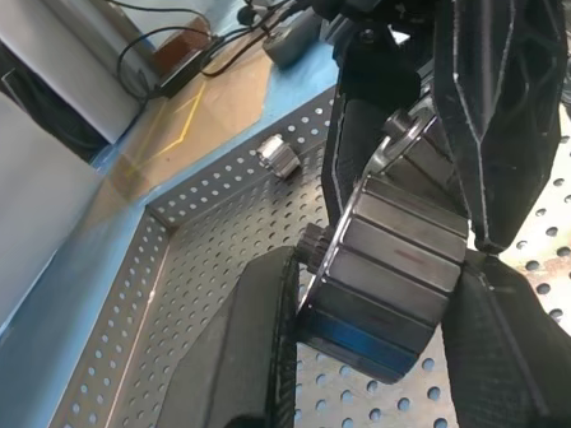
So how far is the spot at x=537, y=334 from the ribbed metal roller at pixel x=384, y=271? Tell me briefly.
Answer:
About 2.5cm.
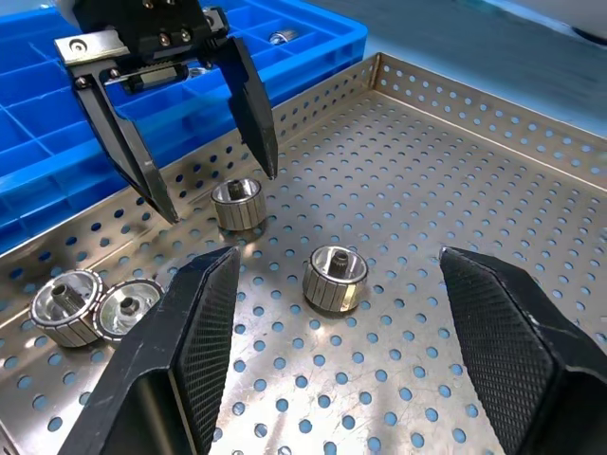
So how far is the metal rollers at pixel x=334, y=277 from the spot at x=576, y=98? Tell me briefly.
Answer:
About 38.3cm.
